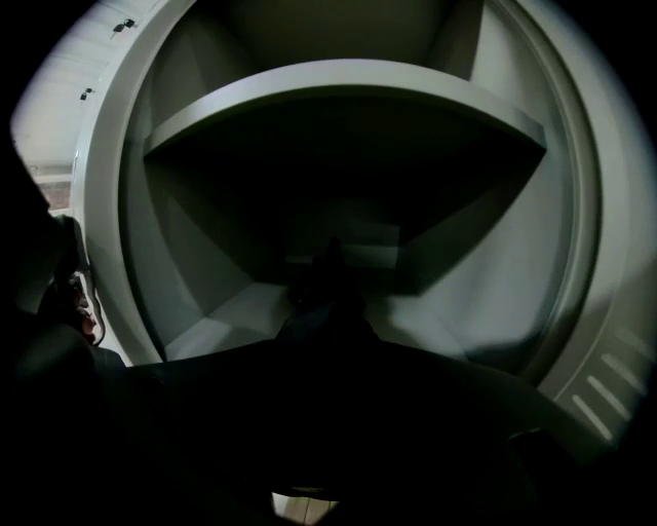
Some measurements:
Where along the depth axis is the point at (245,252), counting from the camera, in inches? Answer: 10
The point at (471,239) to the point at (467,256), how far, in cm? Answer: 2
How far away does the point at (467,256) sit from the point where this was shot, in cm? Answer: 14
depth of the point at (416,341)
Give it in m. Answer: 0.15
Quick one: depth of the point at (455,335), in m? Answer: 0.14
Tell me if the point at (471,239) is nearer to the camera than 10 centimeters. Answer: No.
